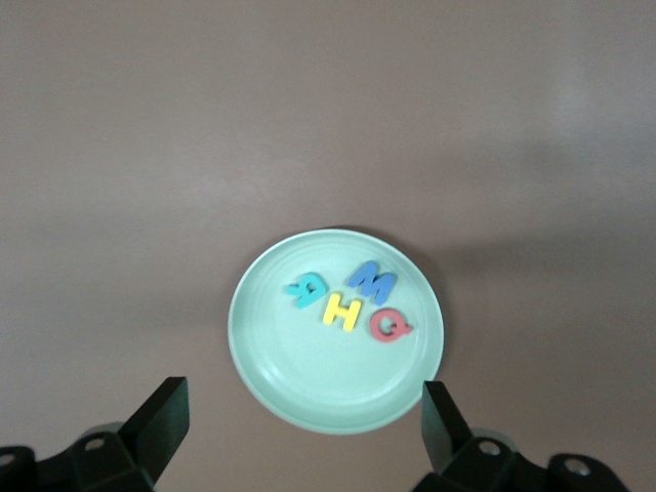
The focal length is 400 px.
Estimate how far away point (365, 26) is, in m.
0.34
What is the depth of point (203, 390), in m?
0.42
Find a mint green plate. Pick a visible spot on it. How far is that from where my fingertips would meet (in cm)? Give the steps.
Where the fingertips would meet: pixel (306, 400), depth ≈ 16.4 cm
Mint green plate: pixel (331, 379), depth ≈ 39.7 cm
Forward = object depth − fingertip depth = 39.7 − 16.4 = 23.3 cm
Right of the fingertips ≈ 1.1 cm
Down from the fingertips ≈ 6.7 cm
Total distance = √(forward² + right² + down²) = √(23.3² + 1.1² + 6.7²) = 24.3 cm
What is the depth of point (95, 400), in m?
0.44
